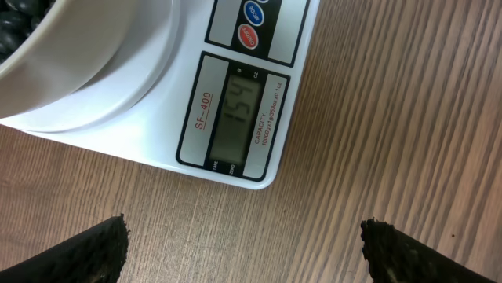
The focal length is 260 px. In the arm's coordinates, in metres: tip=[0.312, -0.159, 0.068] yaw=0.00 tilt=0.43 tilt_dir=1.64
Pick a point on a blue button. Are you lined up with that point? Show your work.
Blue button: pixel (253, 12)
Going straight down, the gripper lands at: (253, 194)
Error right in the image ≈ 0.000 m
Error up in the image ≈ 0.110 m
Image right, in the arm's axes = (cos(yaw), sin(yaw)) = (cos(0.00), sin(0.00)) = (1.000, 0.000)
Image up, in the arm's axes = (-sin(yaw), cos(yaw)) = (0.000, 1.000)
Move = error right × image right + error up × image up = 0.000 × (1.000, 0.000) + 0.110 × (0.000, 1.000) = (0.000, 0.110) m
Target = tip + move = (0.312, -0.159) + (0.000, 0.110) = (0.312, -0.049) m
Length of the move = √(0.000² + 0.110²) = 0.110 m
Lined up (within 0.02 m)? 0.110 ≥ 0.02, so no
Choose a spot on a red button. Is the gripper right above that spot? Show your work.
Red button: pixel (248, 35)
Going straight down, the gripper lands at: (253, 194)
Error right in the image ≈ -0.004 m
Error up in the image ≈ 0.095 m
Image right, in the arm's axes = (cos(yaw), sin(yaw)) = (cos(0.00), sin(0.00)) = (1.000, 0.000)
Image up, in the arm's axes = (-sin(yaw), cos(yaw)) = (0.000, 1.000)
Move = error right × image right + error up × image up = -0.004 × (1.000, 0.000) + 0.095 × (0.000, 1.000) = (-0.004, 0.095) m
Target = tip + move = (0.312, -0.159) + (-0.004, 0.095) = (0.308, -0.064) m
Length of the move = √((-0.004)² + 0.095²) = 0.095 m
Lined up (within 0.02 m)? 0.095 ≥ 0.02, so no
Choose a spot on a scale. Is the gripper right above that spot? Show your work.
Scale: pixel (182, 109)
Going straight down, the gripper lands at: (253, 194)
Error right in the image ≈ -0.042 m
Error up in the image ≈ 0.051 m
Image right, in the arm's axes = (cos(yaw), sin(yaw)) = (cos(0.00), sin(0.00)) = (1.000, 0.000)
Image up, in the arm's axes = (-sin(yaw), cos(yaw)) = (0.000, 1.000)
Move = error right × image right + error up × image up = -0.042 × (1.000, 0.000) + 0.051 × (0.000, 1.000) = (-0.042, 0.051) m
Target = tip + move = (0.312, -0.159) + (-0.042, 0.051) = (0.270, -0.108) m
Length of the move = √((-0.042)² + 0.051²) = 0.066 m
Lined up (within 0.02 m)? 0.066 ≥ 0.02, so no
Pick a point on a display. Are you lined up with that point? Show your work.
Display: pixel (236, 120)
Going straight down, the gripper lands at: (253, 194)
Error right in the image ≈ -0.010 m
Error up in the image ≈ 0.045 m
Image right, in the arm's axes = (cos(yaw), sin(yaw)) = (cos(0.00), sin(0.00)) = (1.000, 0.000)
Image up, in the arm's axes = (-sin(yaw), cos(yaw)) = (0.000, 1.000)
Move = error right × image right + error up × image up = -0.010 × (1.000, 0.000) + 0.045 × (0.000, 1.000) = (-0.010, 0.045) m
Target = tip + move = (0.312, -0.159) + (-0.010, 0.045) = (0.302, -0.114) m
Length of the move = √((-0.010)² + 0.045²) = 0.046 m
Lined up (within 0.02 m)? 0.046 ≥ 0.02, so no
